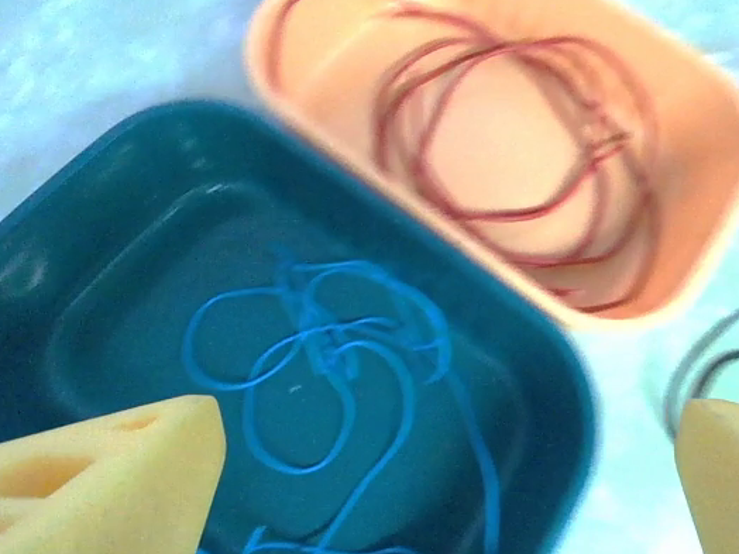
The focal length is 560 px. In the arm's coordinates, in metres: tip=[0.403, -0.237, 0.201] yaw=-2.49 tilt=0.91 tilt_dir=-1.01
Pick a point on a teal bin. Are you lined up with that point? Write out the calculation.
Teal bin: pixel (120, 247)
Where the gripper would land if it went straight down: (405, 425)
Gap right in the picture ≈ -0.143 m
Gap up in the picture ≈ 0.079 m
Picture right, in the arm's axes = (cos(yaw), sin(yaw)) = (cos(-2.49), sin(-2.49)) = (-0.795, -0.606)
Picture up, in the arm's axes = (-sin(yaw), cos(yaw)) = (0.606, -0.795)
Move = gap right × picture right + gap up × picture up = -0.143 × (-0.795, -0.606) + 0.079 × (0.606, -0.795) = (0.162, 0.024) m
Goal = tip + move = (0.403, -0.237) + (0.162, 0.024) = (0.565, -0.213) m
Length of the move = √(0.162² + 0.024²) = 0.164 m
Lined up (within 0.02 m)? 0.164 ≥ 0.02, so no
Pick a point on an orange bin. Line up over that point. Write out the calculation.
Orange bin: pixel (697, 205)
Where the gripper would land if it went straight down: (405, 425)
Gap right in the picture ≈ 0.148 m
Gap up in the picture ≈ 0.111 m
Picture right, in the arm's axes = (cos(yaw), sin(yaw)) = (cos(-2.49), sin(-2.49)) = (-0.795, -0.606)
Picture up, in the arm's axes = (-sin(yaw), cos(yaw)) = (0.606, -0.795)
Move = gap right × picture right + gap up × picture up = 0.148 × (-0.795, -0.606) + 0.111 × (0.606, -0.795) = (-0.050, -0.178) m
Goal = tip + move = (0.403, -0.237) + (-0.050, -0.178) = (0.353, -0.415) m
Length of the move = √((-0.050)² + (-0.178)²) = 0.185 m
Lined up before moving (within 0.02 m)? 0.185 ≥ 0.02, so no
